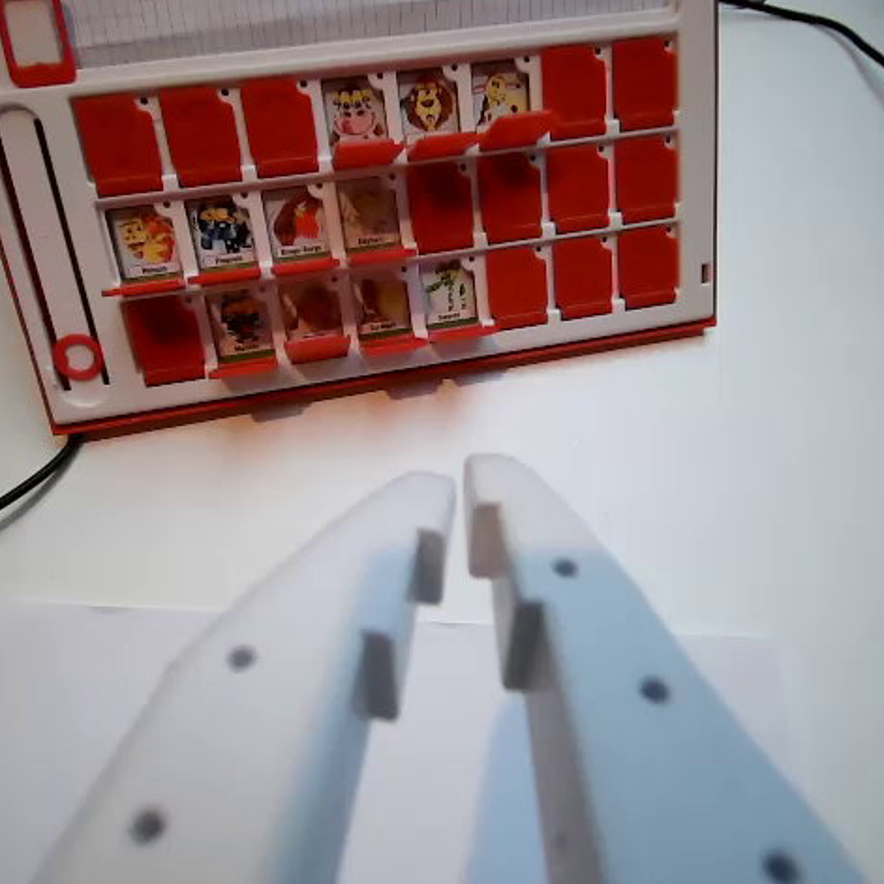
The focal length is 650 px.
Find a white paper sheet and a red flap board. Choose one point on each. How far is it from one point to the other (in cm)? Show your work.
White paper sheet: at (76, 669), depth ≈ 24.2 cm
Red flap board: at (201, 122), depth ≈ 25.6 cm
Offset in the image plane ≈ 21.4 cm
Depth offset = 25.6 - 24.2 = 1.4 cm
Total distance = sqrt(offset in the image plane^2 + depth offset^2) = sqrt(21.4^2 + 1.4^2) = 21.4 cm
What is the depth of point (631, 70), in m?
0.28
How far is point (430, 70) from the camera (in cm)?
26.7
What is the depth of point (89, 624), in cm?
25.0
